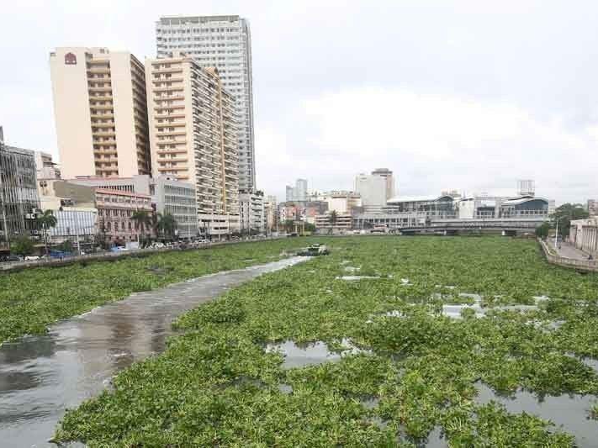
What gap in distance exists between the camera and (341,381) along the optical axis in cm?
1668

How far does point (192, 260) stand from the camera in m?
69.4

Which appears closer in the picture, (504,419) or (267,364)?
(504,419)

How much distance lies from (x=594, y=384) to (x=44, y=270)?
61948 mm

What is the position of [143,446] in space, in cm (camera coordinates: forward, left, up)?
(1226, 516, -742)

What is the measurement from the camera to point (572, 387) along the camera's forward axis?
1603cm

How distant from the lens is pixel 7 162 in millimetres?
68734

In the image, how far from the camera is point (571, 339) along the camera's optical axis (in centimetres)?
2133

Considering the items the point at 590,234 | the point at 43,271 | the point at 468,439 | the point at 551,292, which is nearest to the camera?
the point at 468,439

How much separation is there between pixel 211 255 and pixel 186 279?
29.8 meters

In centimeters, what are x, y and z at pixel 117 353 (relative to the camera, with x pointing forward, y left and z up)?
(2209, 1084, -776)

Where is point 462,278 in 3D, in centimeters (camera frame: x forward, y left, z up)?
(4243, -1911, -643)

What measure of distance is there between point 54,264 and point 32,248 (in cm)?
1100

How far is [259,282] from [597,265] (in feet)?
138

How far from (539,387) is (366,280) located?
26.6 metres

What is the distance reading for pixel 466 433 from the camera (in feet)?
40.7

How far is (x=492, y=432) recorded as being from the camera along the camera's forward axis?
40.8 ft

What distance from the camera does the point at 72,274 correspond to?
167ft

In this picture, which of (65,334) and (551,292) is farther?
(551,292)

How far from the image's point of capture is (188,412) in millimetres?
13885

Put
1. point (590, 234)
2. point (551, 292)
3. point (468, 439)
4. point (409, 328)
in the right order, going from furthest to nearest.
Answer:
1. point (590, 234)
2. point (551, 292)
3. point (409, 328)
4. point (468, 439)

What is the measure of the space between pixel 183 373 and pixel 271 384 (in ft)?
14.0
